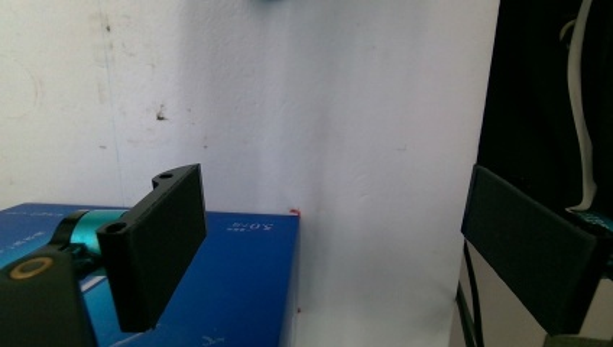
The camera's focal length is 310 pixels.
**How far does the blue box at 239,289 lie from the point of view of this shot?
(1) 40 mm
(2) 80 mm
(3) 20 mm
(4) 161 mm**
4

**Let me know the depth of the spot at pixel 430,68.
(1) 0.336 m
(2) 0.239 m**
2

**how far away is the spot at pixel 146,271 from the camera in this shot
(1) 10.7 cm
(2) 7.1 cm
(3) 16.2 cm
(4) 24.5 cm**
2

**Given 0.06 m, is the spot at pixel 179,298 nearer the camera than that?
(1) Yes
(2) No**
2

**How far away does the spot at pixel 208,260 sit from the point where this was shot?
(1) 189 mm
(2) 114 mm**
1

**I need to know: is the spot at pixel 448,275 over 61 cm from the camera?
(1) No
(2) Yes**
1

